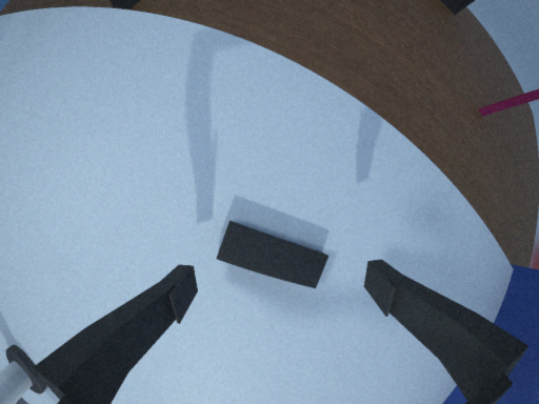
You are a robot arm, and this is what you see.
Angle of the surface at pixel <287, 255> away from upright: 90 degrees
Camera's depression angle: 81 degrees
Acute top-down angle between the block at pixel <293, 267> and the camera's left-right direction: 21 degrees
